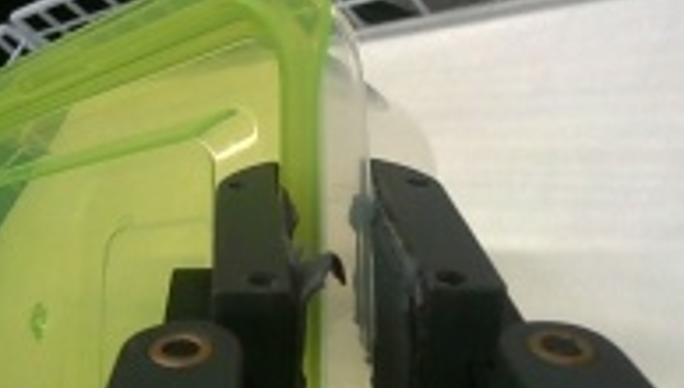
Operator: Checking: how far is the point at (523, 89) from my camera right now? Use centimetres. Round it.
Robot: Roughly 19 centimetres.
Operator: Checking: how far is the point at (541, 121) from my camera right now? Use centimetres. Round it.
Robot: Roughly 18 centimetres.
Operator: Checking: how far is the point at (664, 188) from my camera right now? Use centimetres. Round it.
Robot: Roughly 16 centimetres.
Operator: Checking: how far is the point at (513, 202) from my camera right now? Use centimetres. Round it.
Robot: Roughly 18 centimetres.
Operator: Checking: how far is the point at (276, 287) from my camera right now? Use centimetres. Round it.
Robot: Roughly 8 centimetres.
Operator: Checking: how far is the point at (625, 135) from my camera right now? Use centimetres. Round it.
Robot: Roughly 17 centimetres.
